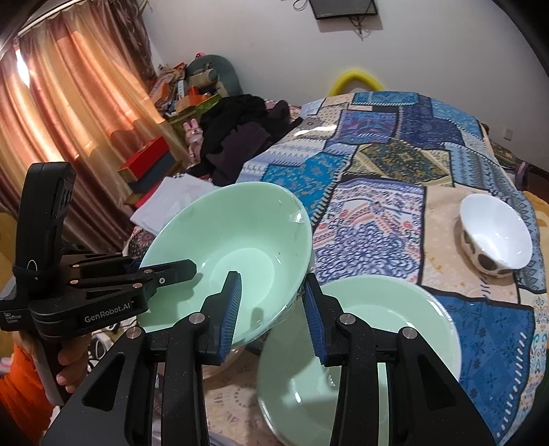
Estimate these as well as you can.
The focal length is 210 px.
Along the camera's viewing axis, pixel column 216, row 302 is 9.1 centimetres out.
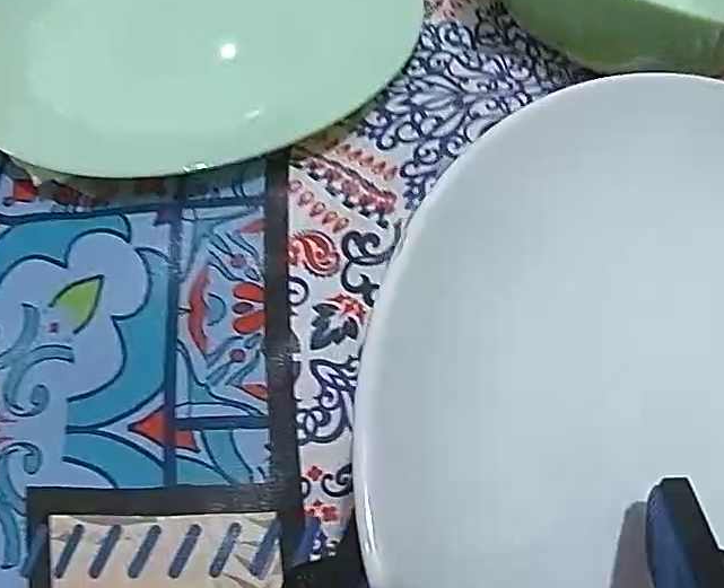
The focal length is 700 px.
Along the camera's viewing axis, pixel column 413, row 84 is 23.5 centimetres out.
